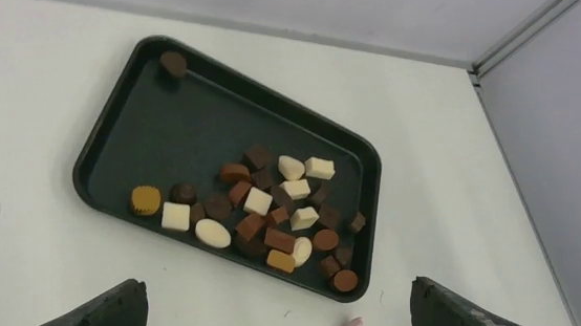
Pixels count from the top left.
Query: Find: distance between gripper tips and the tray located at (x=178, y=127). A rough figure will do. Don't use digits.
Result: forty-one centimetres
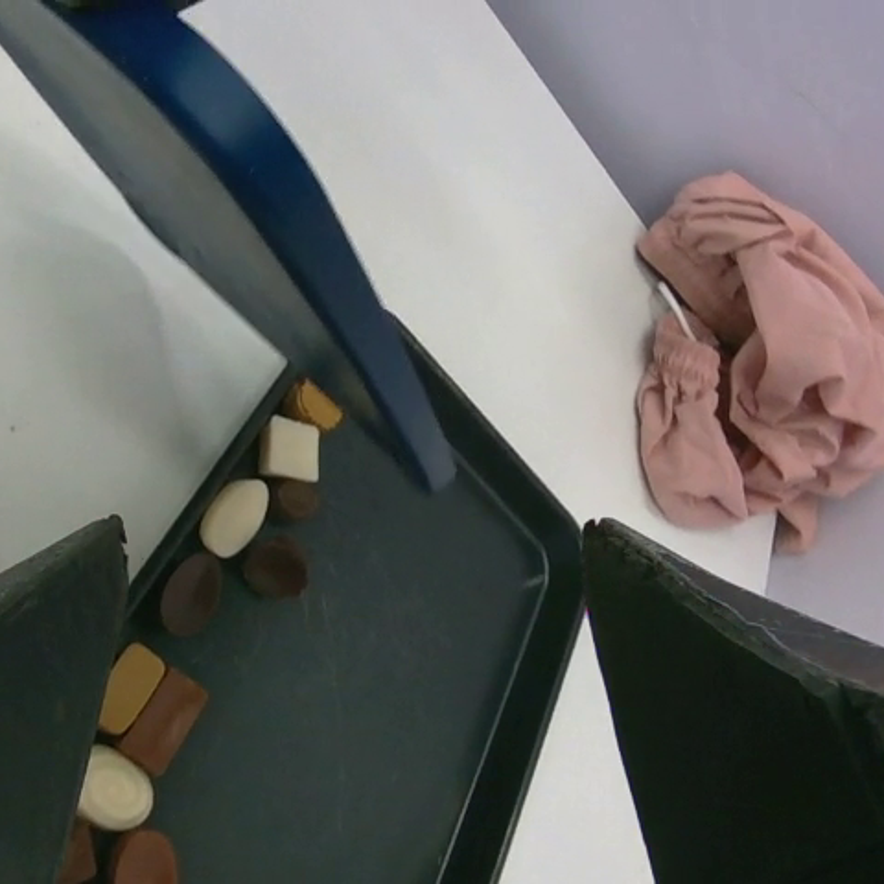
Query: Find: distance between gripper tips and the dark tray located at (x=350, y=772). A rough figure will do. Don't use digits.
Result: twenty-seven centimetres
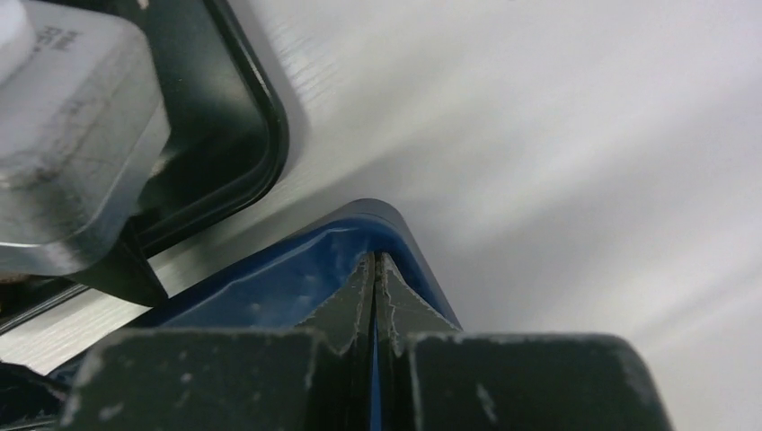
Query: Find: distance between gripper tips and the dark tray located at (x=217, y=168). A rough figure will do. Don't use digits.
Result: eleven centimetres
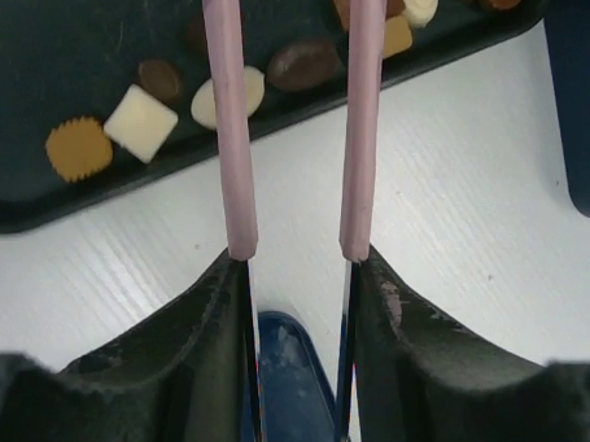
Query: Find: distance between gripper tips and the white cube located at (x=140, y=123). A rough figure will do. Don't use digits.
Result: seventeen centimetres
